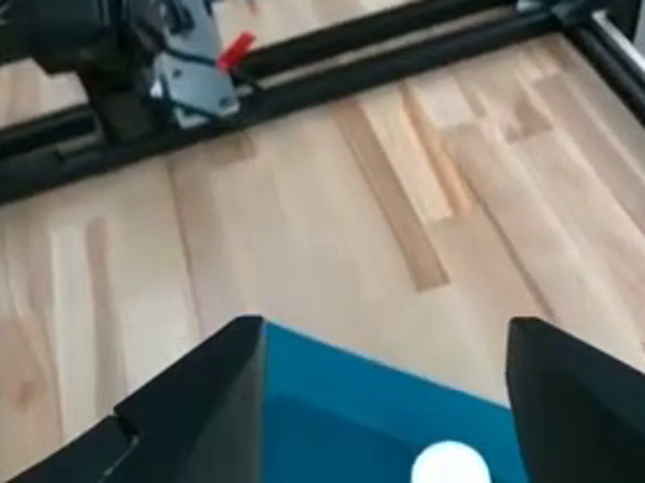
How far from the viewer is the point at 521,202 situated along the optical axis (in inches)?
20.95

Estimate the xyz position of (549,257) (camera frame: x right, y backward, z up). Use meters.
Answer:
(0.151, -0.499, -0.010)

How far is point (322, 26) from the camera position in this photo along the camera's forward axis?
68.3 centimetres

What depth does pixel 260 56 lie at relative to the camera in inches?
25.39

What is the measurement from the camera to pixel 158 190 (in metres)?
0.593

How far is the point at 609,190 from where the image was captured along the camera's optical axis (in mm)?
526

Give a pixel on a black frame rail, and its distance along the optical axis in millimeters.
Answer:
(359, 38), 648 millimeters

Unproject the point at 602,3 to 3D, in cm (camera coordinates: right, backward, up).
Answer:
(23.1, -61.4, 19.7)

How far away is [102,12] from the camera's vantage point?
489 millimetres

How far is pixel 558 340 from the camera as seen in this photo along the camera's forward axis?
96 mm

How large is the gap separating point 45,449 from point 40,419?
22 mm

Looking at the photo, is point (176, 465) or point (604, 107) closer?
point (176, 465)

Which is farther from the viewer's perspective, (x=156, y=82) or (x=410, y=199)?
(x=156, y=82)

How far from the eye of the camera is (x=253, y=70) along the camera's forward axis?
25.20 inches

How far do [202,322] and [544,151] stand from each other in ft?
0.914

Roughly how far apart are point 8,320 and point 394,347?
0.898 feet

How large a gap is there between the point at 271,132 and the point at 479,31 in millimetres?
195

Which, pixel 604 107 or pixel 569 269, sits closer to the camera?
pixel 569 269
